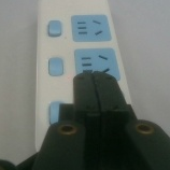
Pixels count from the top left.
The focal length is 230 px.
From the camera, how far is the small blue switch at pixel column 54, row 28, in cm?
Somewhere near 20.7cm.
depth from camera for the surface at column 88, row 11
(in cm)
Close to 22.5cm.
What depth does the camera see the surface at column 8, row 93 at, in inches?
Estimated at 8.1in.
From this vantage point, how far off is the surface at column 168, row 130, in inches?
Roughly 7.8in.
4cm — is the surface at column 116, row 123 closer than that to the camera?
Nope
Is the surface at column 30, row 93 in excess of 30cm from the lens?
Nope
